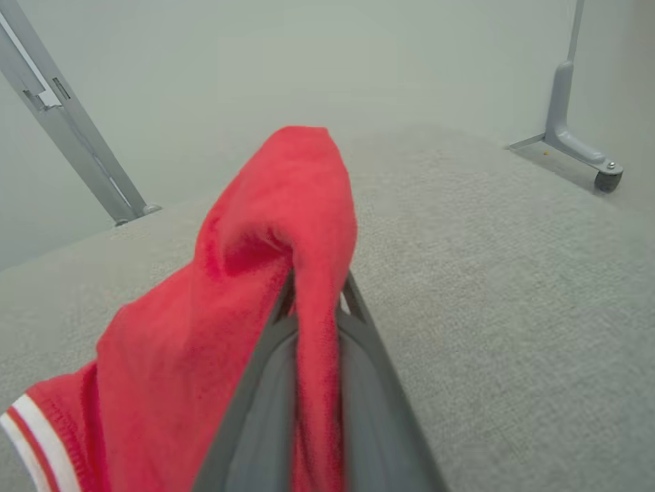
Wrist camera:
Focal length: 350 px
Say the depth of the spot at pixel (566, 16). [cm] The distance between the lens and the spot at pixel (566, 16) is 72.8cm.
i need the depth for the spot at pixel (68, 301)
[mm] Looking through the camera, the spot at pixel (68, 301) is about 272mm away.
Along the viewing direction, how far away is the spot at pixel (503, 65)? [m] From where the picture was taken, the spot at pixel (503, 65) is about 0.758m away.
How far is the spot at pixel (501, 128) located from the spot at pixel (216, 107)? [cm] Between the spot at pixel (501, 128) and the spot at pixel (216, 107), the distance is 66.9cm.
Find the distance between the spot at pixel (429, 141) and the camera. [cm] Looking through the camera, the spot at pixel (429, 141) is about 35.9cm away.
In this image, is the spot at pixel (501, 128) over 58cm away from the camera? yes
